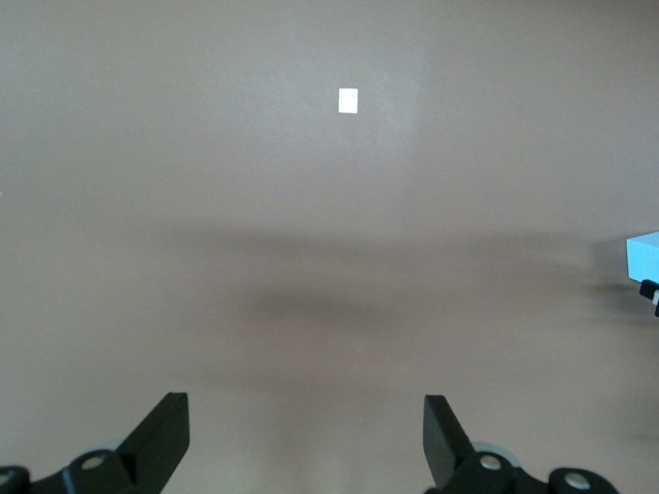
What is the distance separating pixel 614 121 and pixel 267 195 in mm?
474

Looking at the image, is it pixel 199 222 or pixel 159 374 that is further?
pixel 159 374

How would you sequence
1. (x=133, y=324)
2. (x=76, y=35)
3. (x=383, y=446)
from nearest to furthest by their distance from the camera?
(x=76, y=35), (x=133, y=324), (x=383, y=446)

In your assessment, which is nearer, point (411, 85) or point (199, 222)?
point (411, 85)

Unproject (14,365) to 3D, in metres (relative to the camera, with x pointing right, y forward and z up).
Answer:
(-0.481, 0.598, -0.173)

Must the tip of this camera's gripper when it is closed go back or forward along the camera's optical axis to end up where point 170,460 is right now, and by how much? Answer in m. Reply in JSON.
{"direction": "back", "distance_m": 0.030}

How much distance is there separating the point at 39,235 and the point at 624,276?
0.840 metres

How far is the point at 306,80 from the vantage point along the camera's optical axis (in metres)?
0.508

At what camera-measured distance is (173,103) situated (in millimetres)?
512

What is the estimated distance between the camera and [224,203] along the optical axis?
21.45 inches

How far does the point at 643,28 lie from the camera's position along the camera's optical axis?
19.65 inches

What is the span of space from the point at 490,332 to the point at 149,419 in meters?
0.562

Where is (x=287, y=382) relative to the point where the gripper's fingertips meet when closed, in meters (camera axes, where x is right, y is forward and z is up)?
(-0.059, 0.450, -0.140)

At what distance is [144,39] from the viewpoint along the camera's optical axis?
0.493 metres

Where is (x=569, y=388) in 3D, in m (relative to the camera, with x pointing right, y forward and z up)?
(0.375, 0.626, -0.217)

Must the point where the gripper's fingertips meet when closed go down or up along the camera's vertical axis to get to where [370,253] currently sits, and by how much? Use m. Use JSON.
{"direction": "up", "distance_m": 0.059}

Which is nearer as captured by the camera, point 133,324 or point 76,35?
point 76,35

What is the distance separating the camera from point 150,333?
59.0cm

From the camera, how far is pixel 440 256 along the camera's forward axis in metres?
0.569

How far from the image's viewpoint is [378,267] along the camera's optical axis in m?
0.571

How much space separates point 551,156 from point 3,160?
732 mm

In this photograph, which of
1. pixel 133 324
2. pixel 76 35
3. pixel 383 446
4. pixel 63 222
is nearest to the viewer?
pixel 76 35

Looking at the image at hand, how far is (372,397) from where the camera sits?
0.623 m

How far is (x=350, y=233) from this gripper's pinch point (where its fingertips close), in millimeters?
405

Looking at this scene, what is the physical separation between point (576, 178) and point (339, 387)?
45.6 centimetres

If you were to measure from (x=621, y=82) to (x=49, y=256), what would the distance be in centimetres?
80.8

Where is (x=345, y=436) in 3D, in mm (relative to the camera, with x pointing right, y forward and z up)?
(21, 641, -299)
